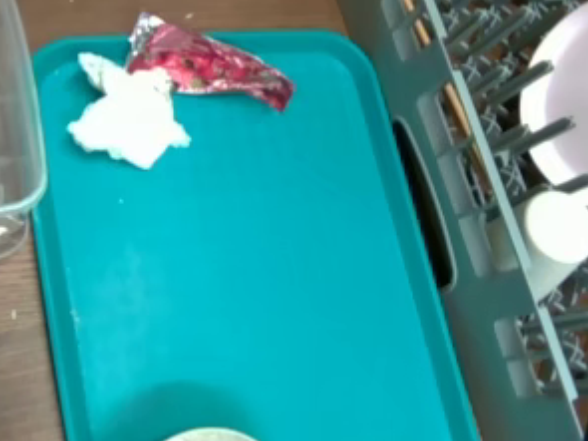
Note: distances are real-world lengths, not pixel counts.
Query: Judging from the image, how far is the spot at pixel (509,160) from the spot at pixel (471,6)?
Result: About 172 mm
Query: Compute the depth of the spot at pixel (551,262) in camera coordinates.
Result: About 483 mm
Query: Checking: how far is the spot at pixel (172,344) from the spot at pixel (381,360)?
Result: About 170 mm
